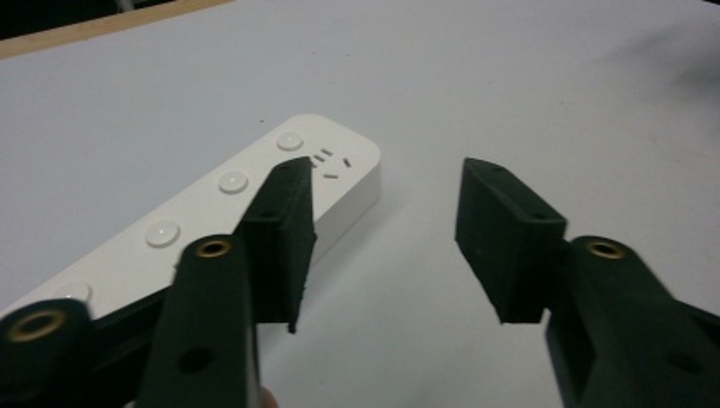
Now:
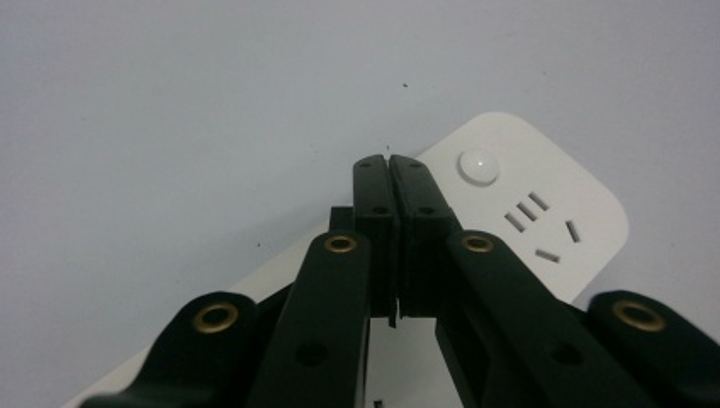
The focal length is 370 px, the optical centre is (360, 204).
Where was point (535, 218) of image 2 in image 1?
[324, 160]
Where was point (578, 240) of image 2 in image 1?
[350, 166]
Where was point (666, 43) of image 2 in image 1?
[437, 70]
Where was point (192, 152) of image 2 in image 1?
[108, 182]
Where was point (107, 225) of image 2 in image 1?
[43, 235]
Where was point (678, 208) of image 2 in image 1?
[444, 156]
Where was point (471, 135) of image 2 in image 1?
[285, 127]
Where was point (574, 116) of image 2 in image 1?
[378, 118]
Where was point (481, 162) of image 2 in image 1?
[290, 138]
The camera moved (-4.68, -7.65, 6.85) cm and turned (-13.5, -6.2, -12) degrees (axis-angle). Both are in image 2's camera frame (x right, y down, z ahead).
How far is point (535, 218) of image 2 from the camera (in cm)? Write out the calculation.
In image 1: (324, 160)
Lens distortion: small
Without the rotation = (324, 160) rotated by (13.5, 6.2, 12) degrees = (383, 65)
Shift in y = 65 - 218 = -153 px
Pixels from centre = 65 - 204 = -139 px
Depth = (focal length * move down - pixels from centre * move ahead) / shift = (370 * (-7.65) - (-139) * 6.85) / (-153) = (-2830.5 - (-952.15)) / (-153) = -1878.35 / (-153) = 12.3 cm
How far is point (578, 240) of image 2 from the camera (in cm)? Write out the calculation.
In image 1: (350, 166)
Lens distortion: small
Without the rotation = (350, 166) rotated by (13.5, 6.2, 12) degrees = (409, 77)
Shift in x = 409 - 578 = -169 px
Pixels from centre = 409 - 360 = 49 px
Depth = (focal length * move right - pixels from centre * move ahead) / shift = (370 * (-4.68) - 49 * 6.85) / (-169) = (-1731.6 - 335.65) / (-169) = -2067.25 / (-169) = 12.2 cm
